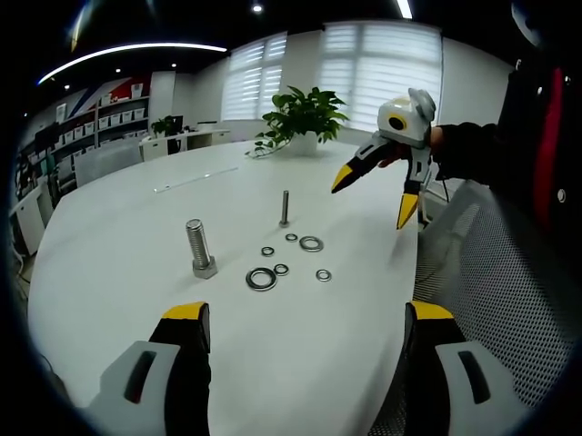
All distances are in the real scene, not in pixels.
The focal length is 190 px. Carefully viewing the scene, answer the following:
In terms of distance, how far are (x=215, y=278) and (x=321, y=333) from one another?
136mm

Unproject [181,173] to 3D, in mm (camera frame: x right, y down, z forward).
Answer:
(-417, -171, 561)

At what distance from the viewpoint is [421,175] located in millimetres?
222

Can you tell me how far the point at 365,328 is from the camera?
0.546 ft

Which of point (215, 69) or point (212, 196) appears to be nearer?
point (212, 196)

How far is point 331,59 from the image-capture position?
2.101m

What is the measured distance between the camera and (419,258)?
0.983 ft

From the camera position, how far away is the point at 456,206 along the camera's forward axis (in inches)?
10.37

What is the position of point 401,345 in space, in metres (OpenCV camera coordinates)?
(0.102, 0.125, 0.145)

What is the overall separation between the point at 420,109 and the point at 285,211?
0.256 meters

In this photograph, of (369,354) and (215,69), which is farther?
(215,69)

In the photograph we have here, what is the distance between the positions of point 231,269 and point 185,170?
551 millimetres

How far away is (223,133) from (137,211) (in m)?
3.101

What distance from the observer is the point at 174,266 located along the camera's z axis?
0.207m

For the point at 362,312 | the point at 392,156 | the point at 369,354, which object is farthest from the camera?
the point at 392,156

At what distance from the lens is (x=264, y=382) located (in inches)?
4.39

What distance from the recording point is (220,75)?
349.2 centimetres

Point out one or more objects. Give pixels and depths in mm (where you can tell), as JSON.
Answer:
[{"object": "grey mesh chair", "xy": [483, 273]}, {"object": "large bolt", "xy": [198, 247], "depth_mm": 187}]
